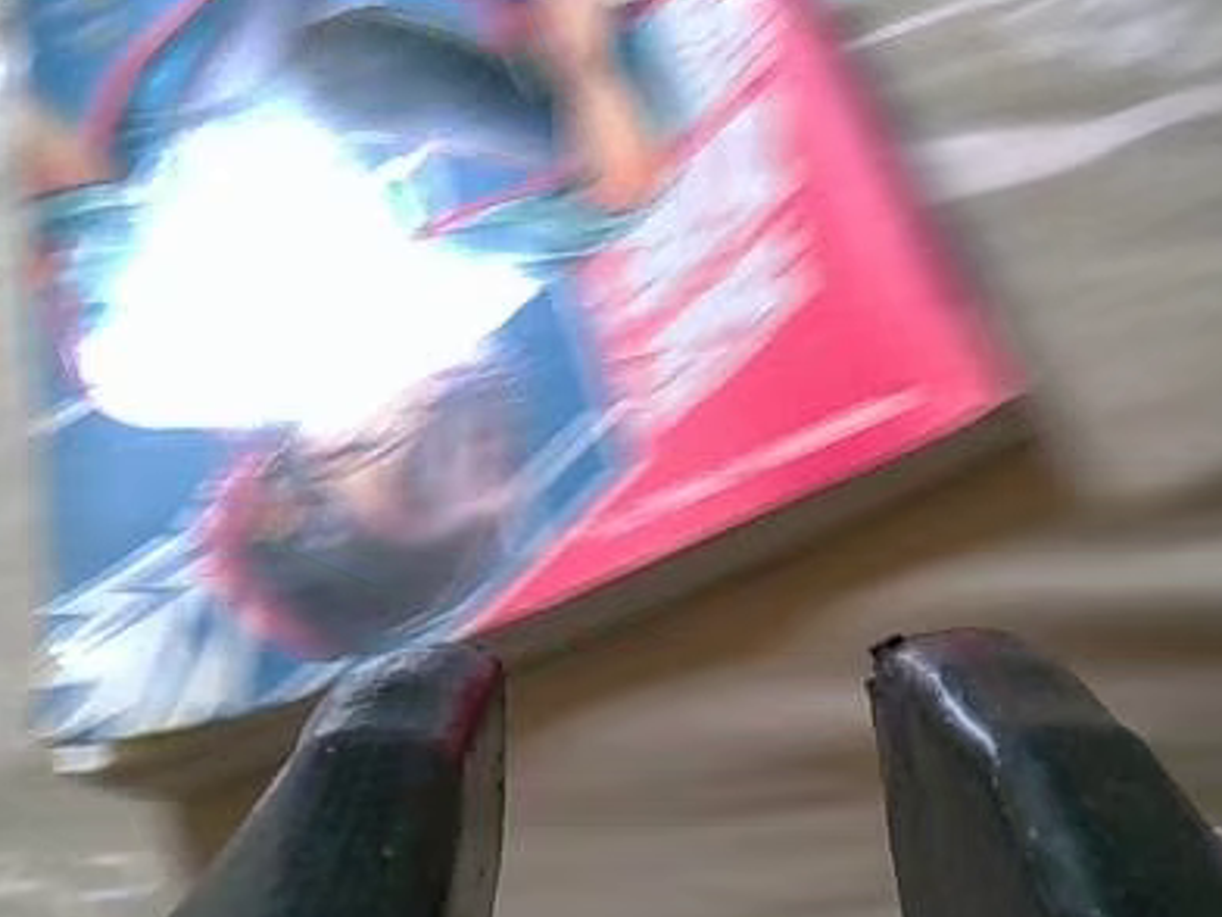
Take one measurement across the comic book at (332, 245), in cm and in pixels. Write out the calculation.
Actual size ≈ 15.0 cm
Opposite edges: (30, 335), (858, 90)
Size in pixels = √((858 − 30)² + (335 − 90)²) = 863 px
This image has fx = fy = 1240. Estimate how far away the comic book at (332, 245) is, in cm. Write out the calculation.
Depth = focal length × actual size / size in pixels = 1240 × 15.0 / 863 = 21.6 cm
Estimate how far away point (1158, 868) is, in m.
0.063
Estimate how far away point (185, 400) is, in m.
0.207
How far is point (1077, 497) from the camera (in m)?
0.161
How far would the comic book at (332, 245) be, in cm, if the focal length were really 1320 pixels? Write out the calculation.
Depth = focal length × actual size / size in pixels = 1320 × 15.0 / 863 = 22.9 cm
